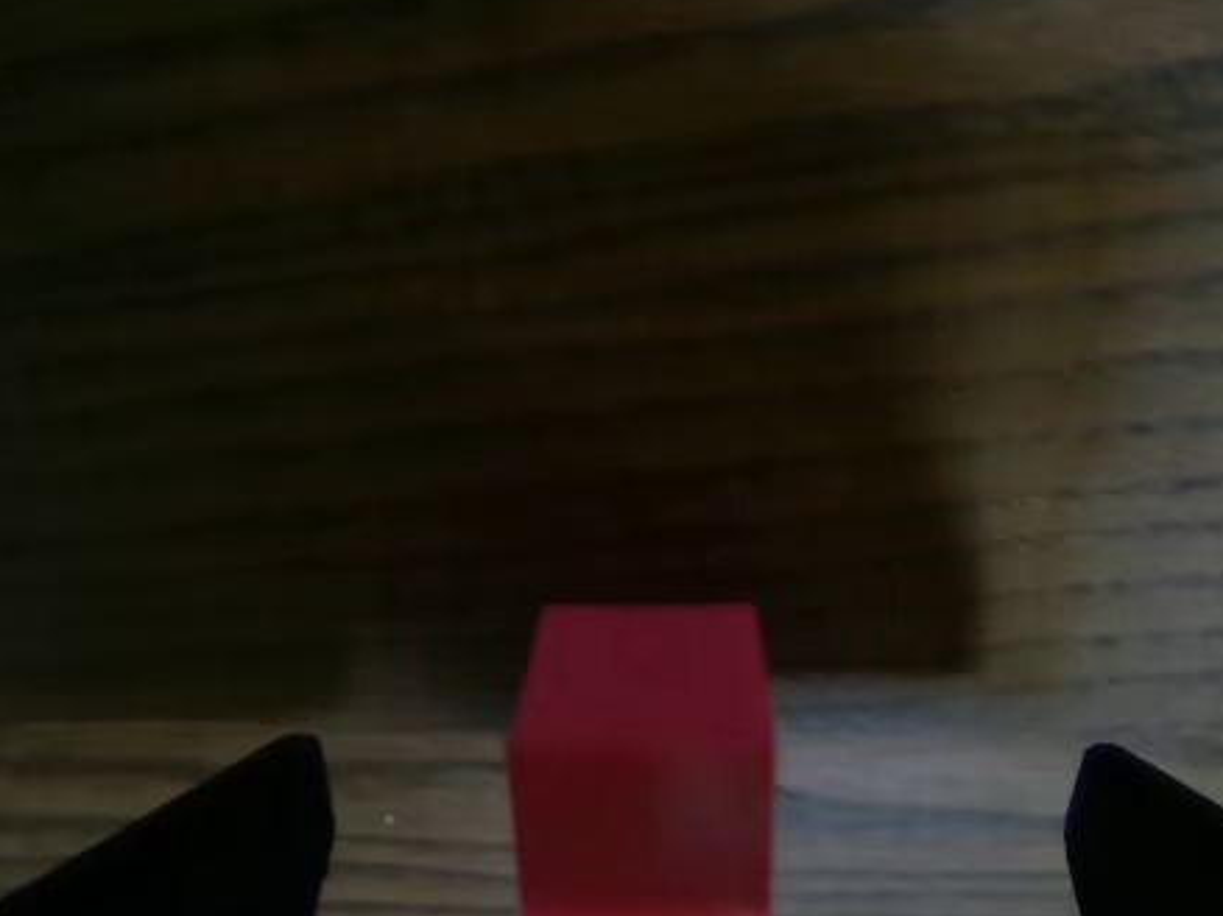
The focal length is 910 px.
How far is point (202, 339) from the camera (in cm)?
9.9
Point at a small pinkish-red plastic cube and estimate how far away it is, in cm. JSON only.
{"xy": [646, 769], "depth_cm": 7.9}
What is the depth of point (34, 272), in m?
0.096
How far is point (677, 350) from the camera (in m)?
0.100
